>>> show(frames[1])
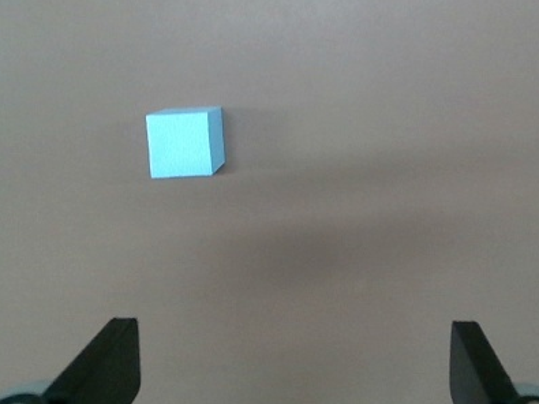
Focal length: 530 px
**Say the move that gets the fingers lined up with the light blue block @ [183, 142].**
left by 12.9 centimetres, then up by 2.2 centimetres

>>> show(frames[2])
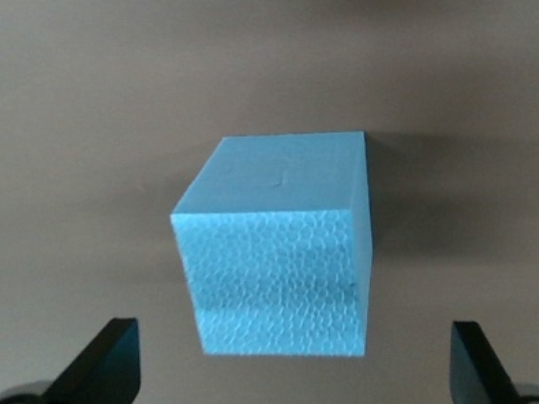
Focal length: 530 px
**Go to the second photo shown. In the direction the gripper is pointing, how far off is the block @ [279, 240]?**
~0.8 centimetres

